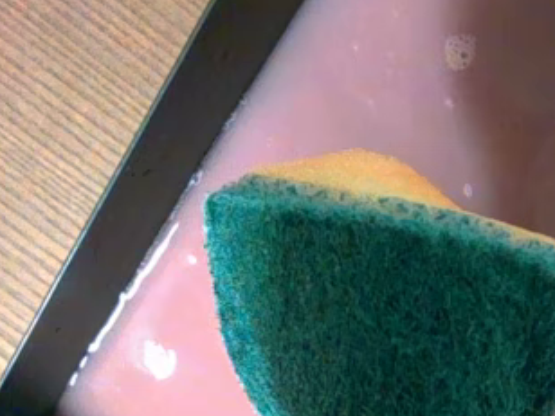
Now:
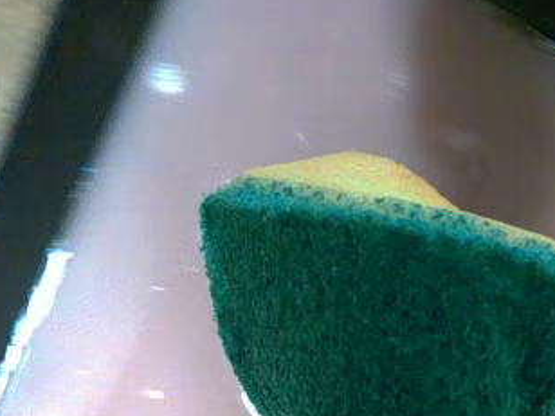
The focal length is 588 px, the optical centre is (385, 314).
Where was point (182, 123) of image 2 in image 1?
[344, 64]
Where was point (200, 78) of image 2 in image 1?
[371, 19]
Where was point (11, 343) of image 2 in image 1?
[142, 270]
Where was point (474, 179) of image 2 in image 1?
out of view
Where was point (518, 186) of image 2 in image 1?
out of view
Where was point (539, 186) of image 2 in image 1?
out of view
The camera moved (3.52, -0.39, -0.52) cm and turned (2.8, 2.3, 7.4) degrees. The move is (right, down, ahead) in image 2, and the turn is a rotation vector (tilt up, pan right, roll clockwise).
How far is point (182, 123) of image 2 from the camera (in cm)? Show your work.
Same point in image 1: (344, 64)
Lens distortion: small
With the camera's turn undone = (344, 64) rotated by (-2.8, -2.3, -7.4) degrees = (292, 105)
Shift in x = 292 - 182 = 110 px
Pixels from centre = 292 - 385 = -93 px
Depth = (focal length * move right - pixels from centre * move ahead) / shift = (588 * 3.52 - (-93) * (-0.52)) / 110 = (2069.76 - 48.36) / 110 = 2021.4 / 110 = 18.4 cm
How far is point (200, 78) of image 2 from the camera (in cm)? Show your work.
Same point in image 1: (371, 19)
Lens distortion: small
With the camera's turn undone = (371, 19) rotated by (-2.8, -2.3, -7.4) degrees = (313, 59)
Shift in x = 313 - 200 = 113 px
Pixels from centre = 313 - 385 = -72 px
Depth = (focal length * move right - pixels from centre * move ahead) / shift = (588 * 3.52 - (-72) * (-0.52)) / 113 = (2069.76 - 37.44) / 113 = 2032.32 / 113 = 18.0 cm
